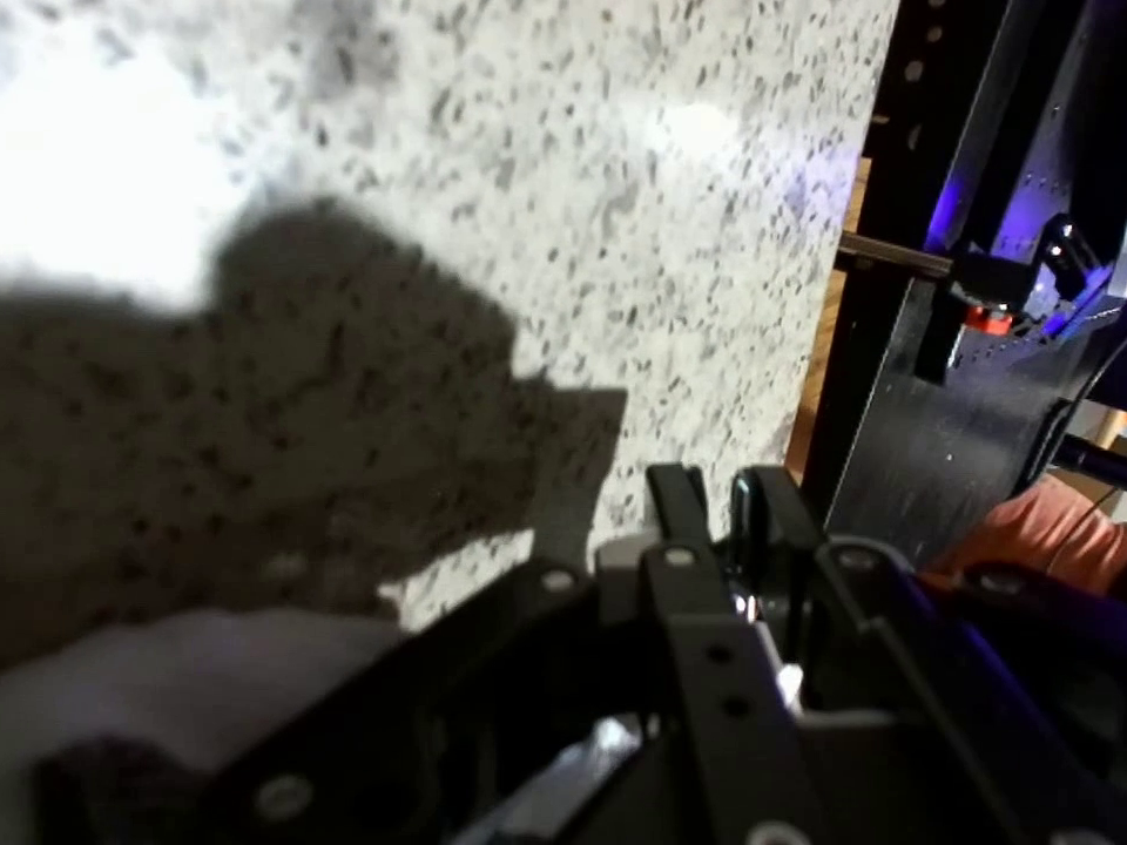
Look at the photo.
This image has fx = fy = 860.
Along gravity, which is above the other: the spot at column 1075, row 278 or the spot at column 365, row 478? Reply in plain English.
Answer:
It's the spot at column 1075, row 278.
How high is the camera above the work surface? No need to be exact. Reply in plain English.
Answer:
The camera is at 87 millimeters.
